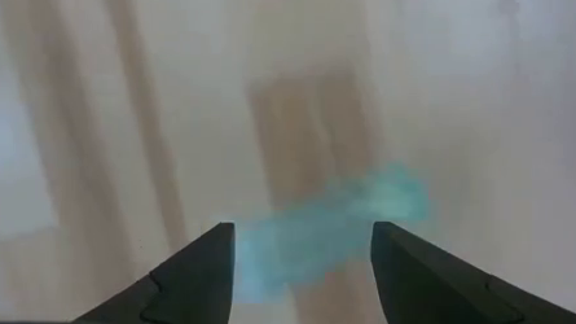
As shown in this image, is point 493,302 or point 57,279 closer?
point 493,302

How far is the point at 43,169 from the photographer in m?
0.162

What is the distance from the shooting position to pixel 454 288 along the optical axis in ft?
0.232

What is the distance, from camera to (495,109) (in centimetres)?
14.4

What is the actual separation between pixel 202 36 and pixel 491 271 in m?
0.133

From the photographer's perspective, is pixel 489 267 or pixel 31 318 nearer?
pixel 489 267

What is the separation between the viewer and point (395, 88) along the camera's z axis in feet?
0.478

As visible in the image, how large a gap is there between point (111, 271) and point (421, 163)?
0.418 ft

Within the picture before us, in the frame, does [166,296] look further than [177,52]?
No

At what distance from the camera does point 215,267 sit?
81 millimetres

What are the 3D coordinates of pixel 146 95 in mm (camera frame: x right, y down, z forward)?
(-53, -25, 153)

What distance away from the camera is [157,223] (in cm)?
16.2

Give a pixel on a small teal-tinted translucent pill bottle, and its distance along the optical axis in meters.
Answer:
[325,231], 0.156 meters

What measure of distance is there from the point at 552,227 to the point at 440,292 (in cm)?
10.0

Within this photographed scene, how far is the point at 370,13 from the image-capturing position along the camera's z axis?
142mm

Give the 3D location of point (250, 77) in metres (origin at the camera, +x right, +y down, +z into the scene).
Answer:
(-0.014, -0.030, 0.149)

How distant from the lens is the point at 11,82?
0.515ft

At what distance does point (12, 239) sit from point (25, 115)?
53 millimetres
